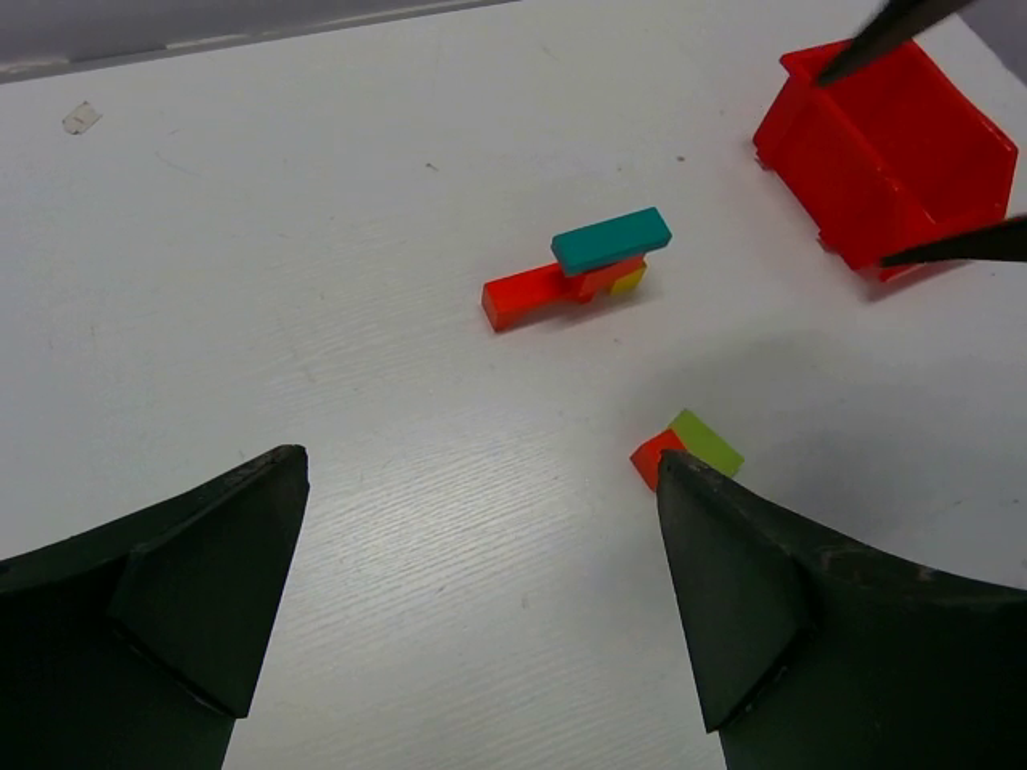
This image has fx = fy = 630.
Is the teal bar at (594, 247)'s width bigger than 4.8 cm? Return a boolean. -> false
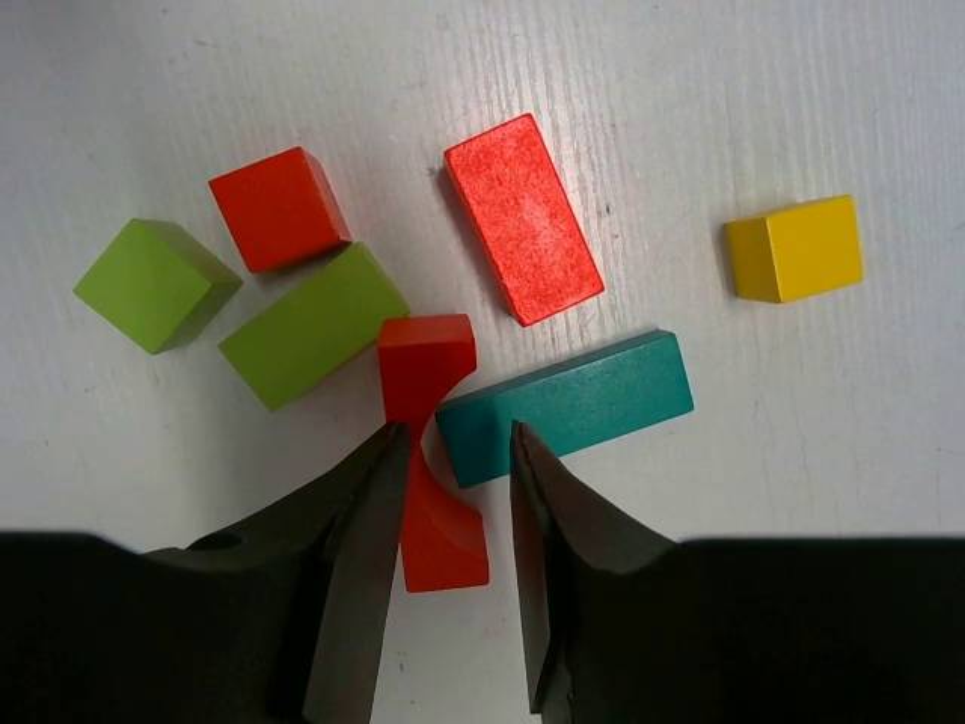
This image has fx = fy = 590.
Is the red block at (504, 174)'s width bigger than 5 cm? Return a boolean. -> false
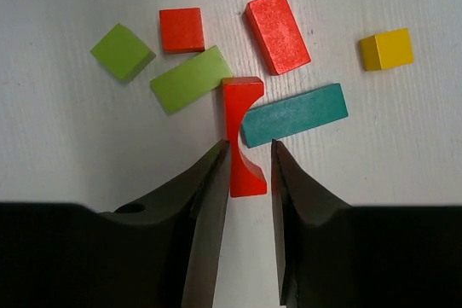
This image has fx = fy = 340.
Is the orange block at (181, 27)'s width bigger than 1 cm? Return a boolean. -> true
